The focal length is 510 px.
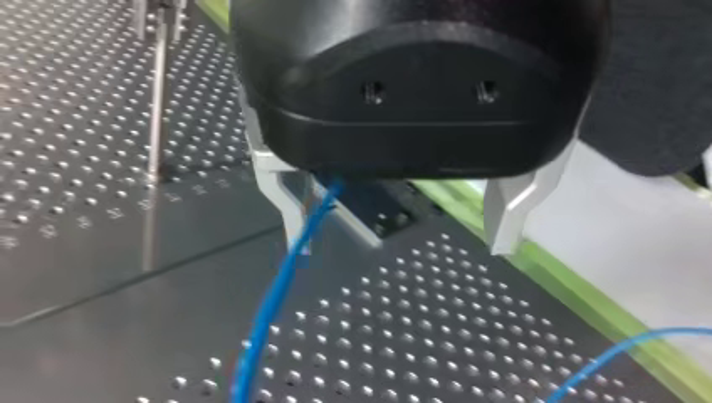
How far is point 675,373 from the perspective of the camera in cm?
38.4

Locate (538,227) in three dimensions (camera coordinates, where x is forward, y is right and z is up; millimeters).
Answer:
(478, 165, -10)

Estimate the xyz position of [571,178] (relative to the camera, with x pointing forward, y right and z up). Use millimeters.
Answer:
(581, 238, 44)

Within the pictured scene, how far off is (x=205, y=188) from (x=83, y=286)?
0.12m

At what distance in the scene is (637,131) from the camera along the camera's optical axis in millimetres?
613

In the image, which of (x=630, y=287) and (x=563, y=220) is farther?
(x=563, y=220)

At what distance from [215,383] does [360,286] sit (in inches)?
4.68

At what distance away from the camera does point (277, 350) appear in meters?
0.29

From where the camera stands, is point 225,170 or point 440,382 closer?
point 440,382

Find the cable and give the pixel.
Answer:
(281,291)

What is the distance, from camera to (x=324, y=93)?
8.2 cm

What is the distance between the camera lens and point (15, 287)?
0.880 feet

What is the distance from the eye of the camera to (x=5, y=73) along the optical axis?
39.8 cm

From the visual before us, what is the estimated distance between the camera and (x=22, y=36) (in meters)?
0.44

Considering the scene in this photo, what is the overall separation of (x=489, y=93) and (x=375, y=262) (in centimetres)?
29.4

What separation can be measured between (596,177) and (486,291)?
1.015 ft

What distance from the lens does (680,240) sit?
0.56 meters

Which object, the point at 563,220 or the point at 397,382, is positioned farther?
the point at 563,220
